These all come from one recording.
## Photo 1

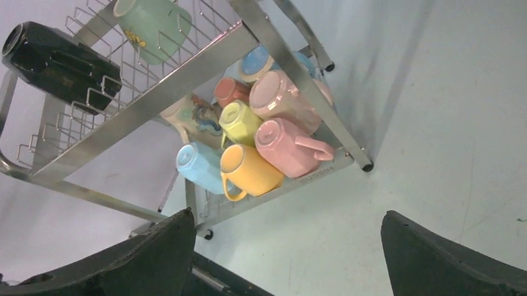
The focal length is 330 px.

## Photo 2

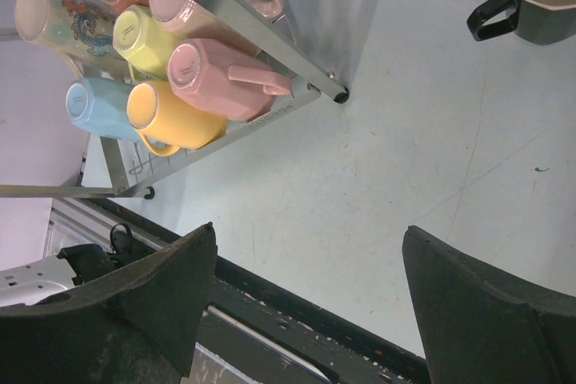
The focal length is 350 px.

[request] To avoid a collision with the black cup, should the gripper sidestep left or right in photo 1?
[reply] right
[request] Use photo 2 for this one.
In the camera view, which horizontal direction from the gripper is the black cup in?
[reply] right
